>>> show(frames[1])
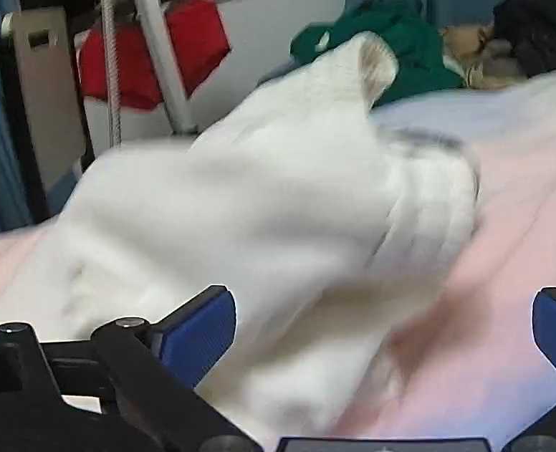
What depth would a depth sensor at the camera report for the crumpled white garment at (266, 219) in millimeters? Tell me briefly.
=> The crumpled white garment at (266, 219) sits about 198 mm away.
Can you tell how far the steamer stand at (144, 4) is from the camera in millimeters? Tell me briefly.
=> 1038 mm.
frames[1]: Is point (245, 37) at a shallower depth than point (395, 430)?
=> no
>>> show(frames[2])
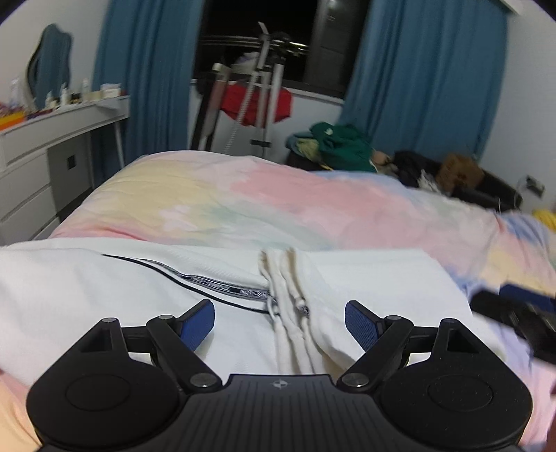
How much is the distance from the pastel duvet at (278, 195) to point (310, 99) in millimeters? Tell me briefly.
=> Straight line: 1380 mm.
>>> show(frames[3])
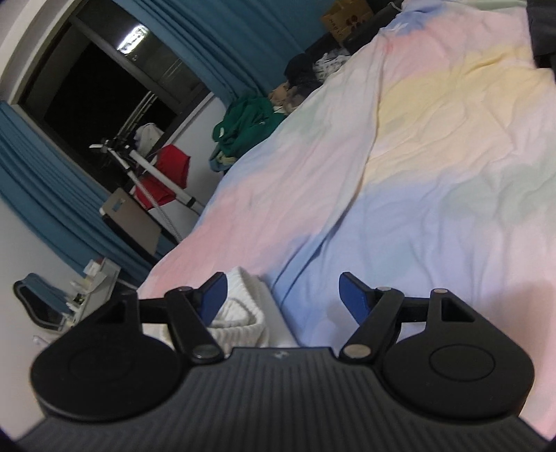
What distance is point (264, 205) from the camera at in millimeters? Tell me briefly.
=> The camera is 481 mm from point (264, 205).
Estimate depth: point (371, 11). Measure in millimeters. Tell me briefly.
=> 1147 mm or so.
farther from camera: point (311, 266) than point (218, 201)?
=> no
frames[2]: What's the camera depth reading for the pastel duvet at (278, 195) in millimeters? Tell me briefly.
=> I'd say 558 mm.
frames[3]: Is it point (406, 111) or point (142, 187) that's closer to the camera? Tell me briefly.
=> Point (406, 111) is closer.
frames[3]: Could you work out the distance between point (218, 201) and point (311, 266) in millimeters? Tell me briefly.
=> About 376 mm.
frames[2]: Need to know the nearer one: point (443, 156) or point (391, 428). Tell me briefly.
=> It's point (391, 428).
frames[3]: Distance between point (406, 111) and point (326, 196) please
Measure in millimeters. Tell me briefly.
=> roughly 192 mm
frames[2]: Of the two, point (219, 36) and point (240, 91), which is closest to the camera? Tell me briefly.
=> Point (240, 91) is in front.
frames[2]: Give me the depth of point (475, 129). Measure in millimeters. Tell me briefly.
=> 1525 mm from the camera.
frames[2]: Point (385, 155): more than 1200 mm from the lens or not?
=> yes
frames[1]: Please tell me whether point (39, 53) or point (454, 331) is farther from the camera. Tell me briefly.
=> The more distant is point (39, 53).
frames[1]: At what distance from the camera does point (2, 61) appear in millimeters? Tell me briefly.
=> The depth is 889 mm.
